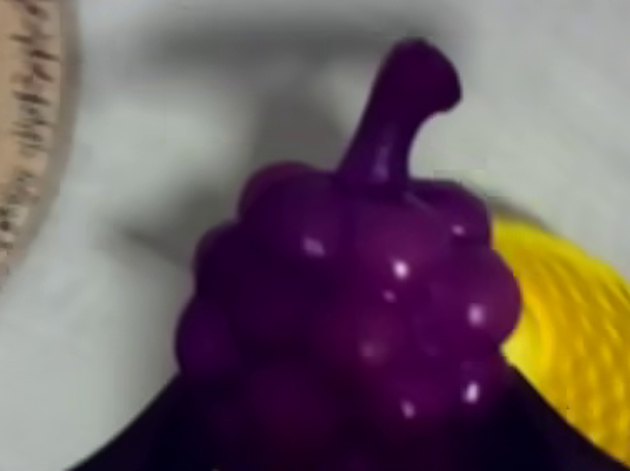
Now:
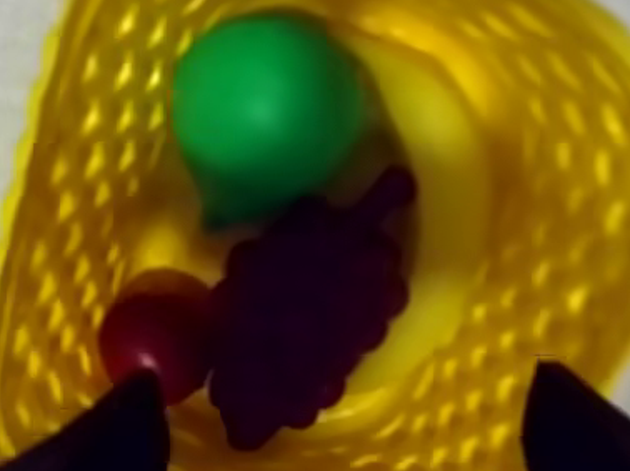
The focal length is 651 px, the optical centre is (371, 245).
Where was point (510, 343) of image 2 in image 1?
out of view
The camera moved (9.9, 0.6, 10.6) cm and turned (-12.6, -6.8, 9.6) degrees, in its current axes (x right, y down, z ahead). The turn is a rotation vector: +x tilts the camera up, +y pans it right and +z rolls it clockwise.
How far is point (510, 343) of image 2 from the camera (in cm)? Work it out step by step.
In image 1: out of view, so can't triangulate
Estimated depth: about 23.4 cm
